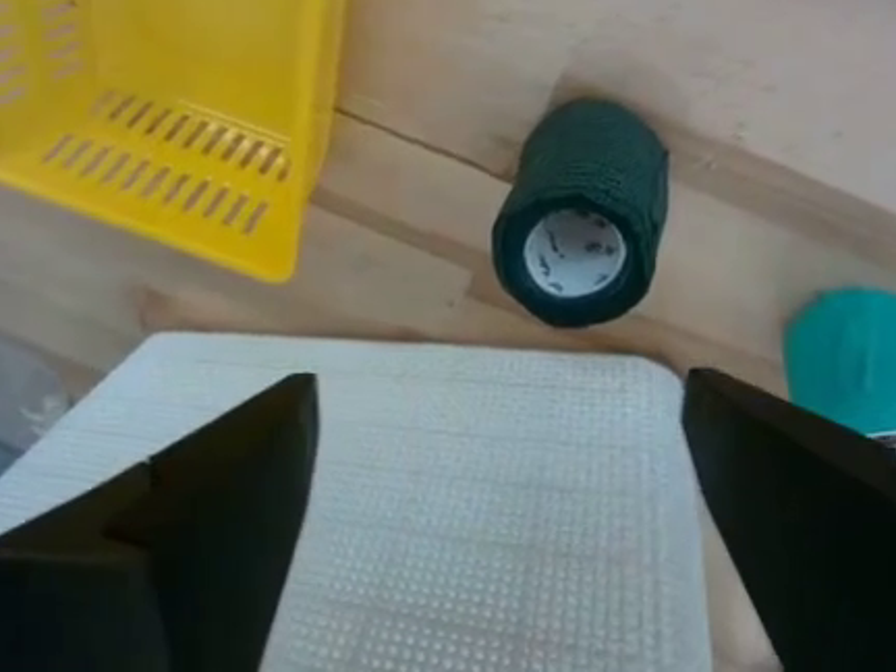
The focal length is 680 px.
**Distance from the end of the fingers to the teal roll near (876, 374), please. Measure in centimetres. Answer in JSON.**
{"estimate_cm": 15}

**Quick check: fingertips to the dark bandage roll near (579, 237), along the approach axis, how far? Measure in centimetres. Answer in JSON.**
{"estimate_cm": 9}

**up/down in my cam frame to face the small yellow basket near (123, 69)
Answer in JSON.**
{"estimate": "up"}

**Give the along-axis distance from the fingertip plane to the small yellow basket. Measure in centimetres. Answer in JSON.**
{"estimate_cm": 16}

